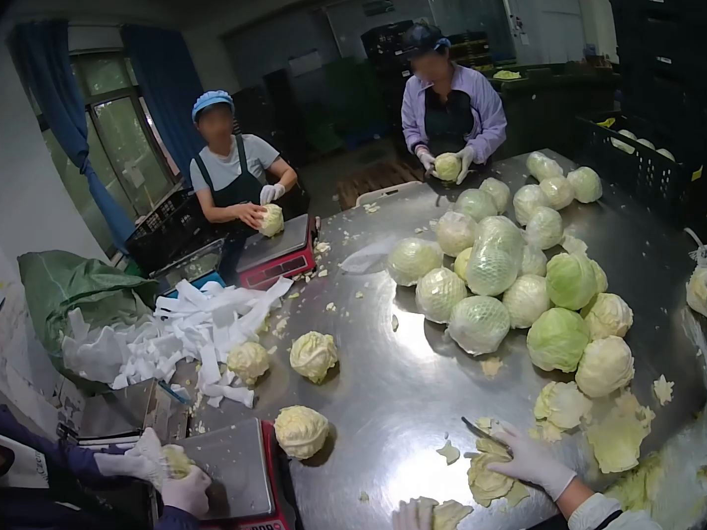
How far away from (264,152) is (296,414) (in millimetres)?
1276

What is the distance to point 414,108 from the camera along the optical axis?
1.331 metres

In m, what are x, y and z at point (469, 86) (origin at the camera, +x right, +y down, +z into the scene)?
(0.511, -0.843, 1.171)

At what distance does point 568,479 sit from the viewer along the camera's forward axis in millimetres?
296

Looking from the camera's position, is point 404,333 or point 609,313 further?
point 404,333

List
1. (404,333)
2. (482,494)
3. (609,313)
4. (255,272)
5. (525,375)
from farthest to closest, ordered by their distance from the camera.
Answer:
(255,272) → (404,333) → (525,375) → (609,313) → (482,494)

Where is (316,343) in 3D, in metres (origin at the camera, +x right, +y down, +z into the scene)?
(-0.092, 0.190, 0.724)

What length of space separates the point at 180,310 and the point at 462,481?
1.139 m

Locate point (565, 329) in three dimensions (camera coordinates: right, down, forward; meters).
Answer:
(0.396, 0.126, 0.467)

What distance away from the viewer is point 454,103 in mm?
1218

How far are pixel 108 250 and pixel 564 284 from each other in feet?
12.712

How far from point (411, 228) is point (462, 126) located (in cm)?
60.2

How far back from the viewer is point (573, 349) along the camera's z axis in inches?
17.93

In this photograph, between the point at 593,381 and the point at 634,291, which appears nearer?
the point at 593,381

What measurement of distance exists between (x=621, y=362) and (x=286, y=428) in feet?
2.239

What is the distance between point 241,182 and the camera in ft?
4.606

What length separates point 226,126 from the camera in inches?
49.90

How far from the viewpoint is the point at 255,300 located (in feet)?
3.401

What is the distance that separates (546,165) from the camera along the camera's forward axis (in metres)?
1.028

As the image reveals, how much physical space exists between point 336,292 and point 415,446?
0.559m

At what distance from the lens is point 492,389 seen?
574mm

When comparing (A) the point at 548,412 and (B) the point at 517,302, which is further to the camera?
(B) the point at 517,302

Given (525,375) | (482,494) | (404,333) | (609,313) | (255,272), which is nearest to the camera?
(482,494)
